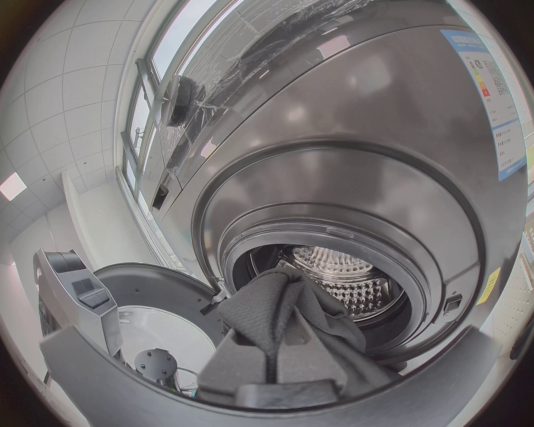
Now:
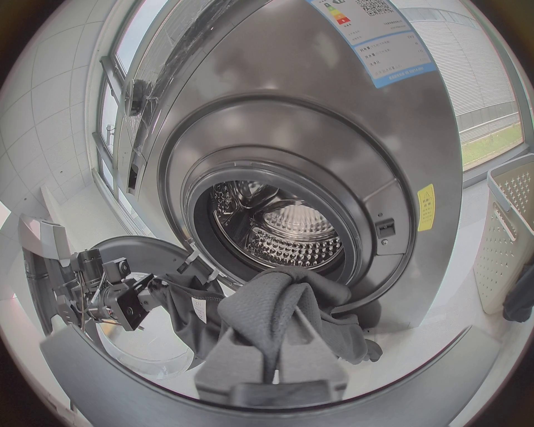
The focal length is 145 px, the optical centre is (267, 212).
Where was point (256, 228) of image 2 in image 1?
[282, 261]
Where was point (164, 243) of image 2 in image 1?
[188, 278]
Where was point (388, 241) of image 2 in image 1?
[449, 313]
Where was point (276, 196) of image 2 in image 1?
hidden
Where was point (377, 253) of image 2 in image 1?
[434, 322]
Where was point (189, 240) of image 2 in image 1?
[218, 278]
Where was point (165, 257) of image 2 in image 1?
[188, 295]
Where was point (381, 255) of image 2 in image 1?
[436, 323]
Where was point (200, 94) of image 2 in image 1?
[292, 120]
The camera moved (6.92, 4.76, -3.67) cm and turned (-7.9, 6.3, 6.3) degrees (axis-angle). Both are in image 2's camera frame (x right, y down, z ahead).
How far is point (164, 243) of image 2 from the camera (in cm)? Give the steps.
Match in image 1: (188, 278)
Lens distortion: too large to triangulate
Depth ≈ 30.2 cm
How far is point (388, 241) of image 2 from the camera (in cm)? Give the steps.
Match in image 1: (449, 313)
Lens distortion: too large to triangulate
Depth ≈ 14.2 cm
